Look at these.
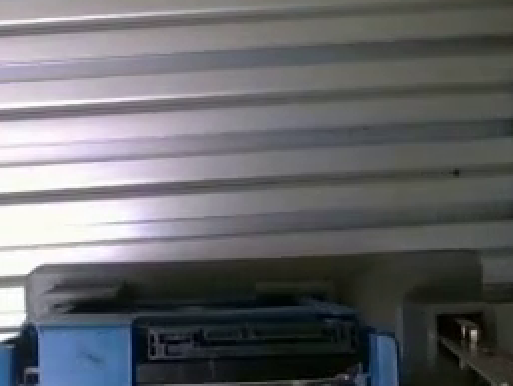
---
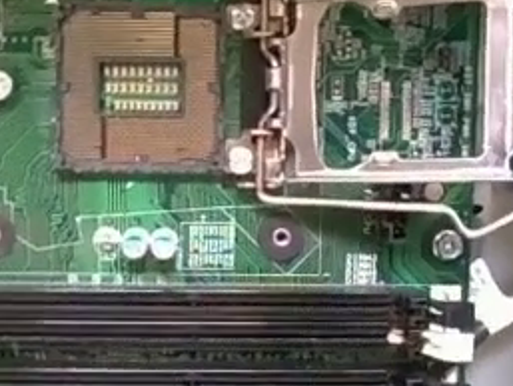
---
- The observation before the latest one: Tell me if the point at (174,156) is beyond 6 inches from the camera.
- yes
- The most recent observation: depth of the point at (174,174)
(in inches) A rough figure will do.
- 8 inches
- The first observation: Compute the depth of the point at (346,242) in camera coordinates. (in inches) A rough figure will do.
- 15 inches
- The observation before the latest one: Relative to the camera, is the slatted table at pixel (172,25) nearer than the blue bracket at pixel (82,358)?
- no
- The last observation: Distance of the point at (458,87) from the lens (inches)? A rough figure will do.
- 8 inches
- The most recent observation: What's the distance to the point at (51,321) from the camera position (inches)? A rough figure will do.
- 8 inches
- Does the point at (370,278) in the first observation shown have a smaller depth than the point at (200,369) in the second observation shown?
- no
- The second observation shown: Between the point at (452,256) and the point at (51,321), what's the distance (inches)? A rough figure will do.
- 4 inches
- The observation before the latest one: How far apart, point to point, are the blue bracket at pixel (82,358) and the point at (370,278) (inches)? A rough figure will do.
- 8 inches
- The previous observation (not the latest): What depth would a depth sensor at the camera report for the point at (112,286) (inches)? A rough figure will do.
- 14 inches
